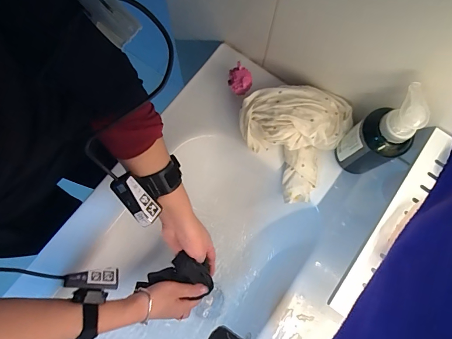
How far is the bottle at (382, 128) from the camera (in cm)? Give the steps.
Edges: (340, 166), (427, 104)
Physical size ≈ 15.1 cm
Size in pixels = √((427 − 340)² + (166 − 104)²) = 107 px
Focal length ≈ 330 px
Distance from the camera = focal length × physical size ÷ size in pixels = 330 × 15.1 ÷ 107 = 46.6 cm
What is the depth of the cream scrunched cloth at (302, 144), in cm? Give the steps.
Edges: (296, 85), (296, 202)
Physical size ≈ 19.0 cm
Size in pixels = 202 − 85 = 117 px
Distance from the camera = focal length × physical size ÷ size in pixels = 330 × 19.0 ÷ 117 = 53.6 cm
